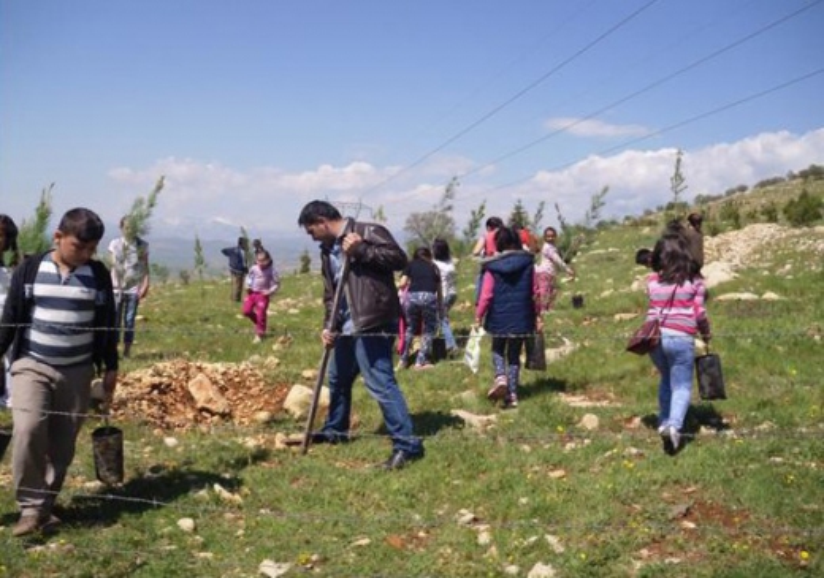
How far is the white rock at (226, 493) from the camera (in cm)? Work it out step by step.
Edges: (212, 486), (242, 502)
Real span ≈ 26.3 cm
Span in pixels = √((242 − 212)² + (502 − 486)²) = 34 px
Focal length ≈ 750 px
Distance = focal length × real span / span in pixels = 750 × 26.3 / 34 = 580.1 cm
